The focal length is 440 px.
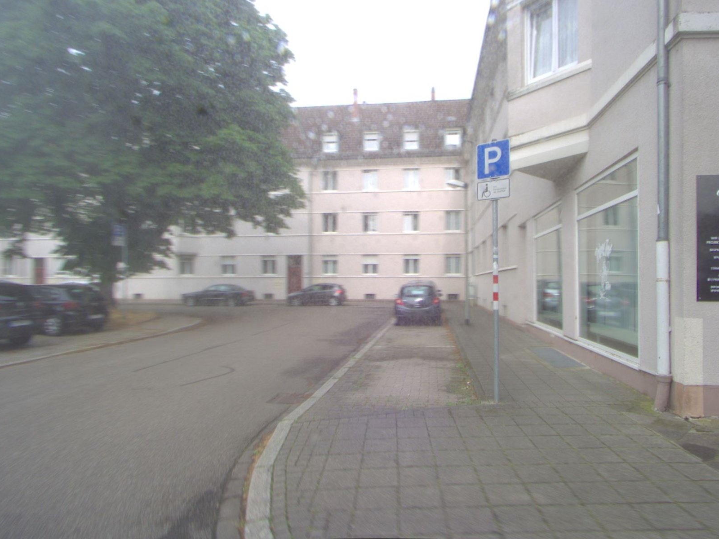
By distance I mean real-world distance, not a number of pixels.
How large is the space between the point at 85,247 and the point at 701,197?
19741 millimetres

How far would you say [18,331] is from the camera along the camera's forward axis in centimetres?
1059

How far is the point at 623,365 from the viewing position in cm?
584

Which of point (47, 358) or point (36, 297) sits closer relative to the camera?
point (47, 358)

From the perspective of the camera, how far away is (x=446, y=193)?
3170 cm

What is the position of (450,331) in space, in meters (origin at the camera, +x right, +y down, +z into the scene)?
(2.84, 1.84, 13.57)

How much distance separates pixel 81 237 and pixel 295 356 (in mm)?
12839

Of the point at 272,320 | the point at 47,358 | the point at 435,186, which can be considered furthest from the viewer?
the point at 435,186

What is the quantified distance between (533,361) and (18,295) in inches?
458

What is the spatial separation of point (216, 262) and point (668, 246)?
33006mm

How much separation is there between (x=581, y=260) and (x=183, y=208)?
1360cm

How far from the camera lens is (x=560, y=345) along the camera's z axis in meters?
8.76

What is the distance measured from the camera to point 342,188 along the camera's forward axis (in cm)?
3296

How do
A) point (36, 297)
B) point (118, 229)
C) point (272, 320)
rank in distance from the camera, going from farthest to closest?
point (272, 320), point (118, 229), point (36, 297)

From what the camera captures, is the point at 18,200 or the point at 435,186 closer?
the point at 18,200

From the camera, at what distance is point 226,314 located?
870 inches

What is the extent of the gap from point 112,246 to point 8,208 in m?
3.37

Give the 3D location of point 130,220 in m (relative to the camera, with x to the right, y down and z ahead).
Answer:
(-9.20, -1.90, 18.25)

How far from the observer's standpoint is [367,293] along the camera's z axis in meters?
32.6

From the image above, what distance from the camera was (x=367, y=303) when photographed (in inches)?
1194

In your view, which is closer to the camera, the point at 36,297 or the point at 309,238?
the point at 36,297

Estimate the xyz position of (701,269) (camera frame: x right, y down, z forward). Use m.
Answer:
(3.49, 0.00, 4.35)

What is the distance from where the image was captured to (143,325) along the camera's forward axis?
15482 millimetres
